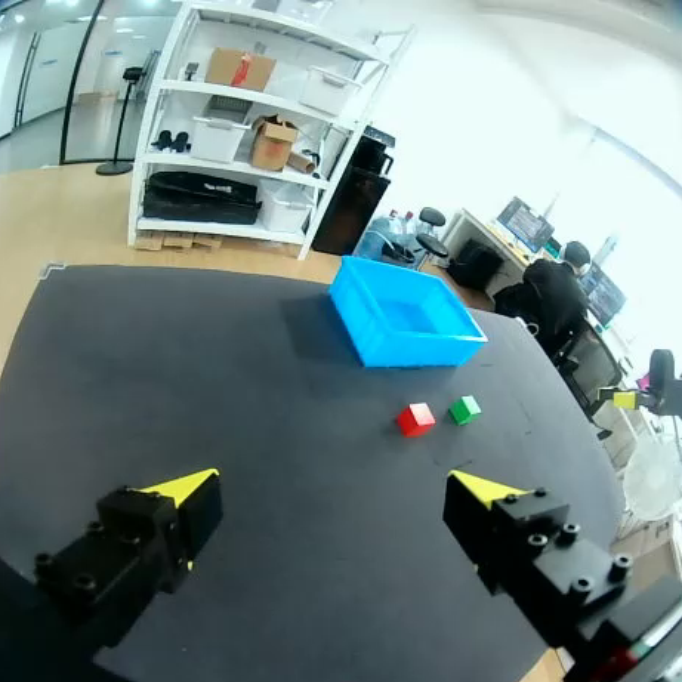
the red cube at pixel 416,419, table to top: 1 inch
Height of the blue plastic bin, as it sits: 3 inches
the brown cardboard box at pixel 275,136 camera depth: 48 inches
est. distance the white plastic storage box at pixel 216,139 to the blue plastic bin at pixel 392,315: 53 inches
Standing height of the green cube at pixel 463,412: 1 inch
